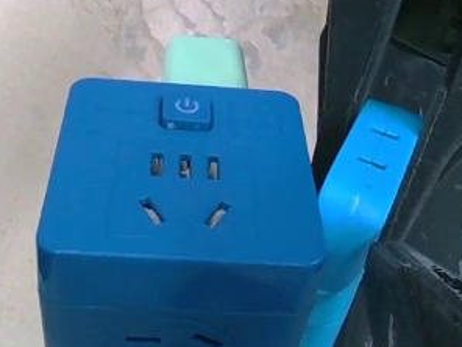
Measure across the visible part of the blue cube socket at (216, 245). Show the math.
Real span ~ 5.6 cm
Opposite edges: (37, 240), (324, 249)
Span in pixels = sqrt((324 - 37)**2 + (249 - 240)**2) = 287 px
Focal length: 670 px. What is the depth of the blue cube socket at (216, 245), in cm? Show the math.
Distance from the camera = focal length * real span / span in pixels = 670 * 5.6 / 287 = 13.1 cm
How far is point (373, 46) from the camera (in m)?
0.17
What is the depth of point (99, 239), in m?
0.13
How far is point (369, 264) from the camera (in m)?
0.15
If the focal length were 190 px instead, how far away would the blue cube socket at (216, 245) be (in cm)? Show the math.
Distance from the camera = focal length * real span / span in pixels = 190 * 5.6 / 287 = 3.7 cm
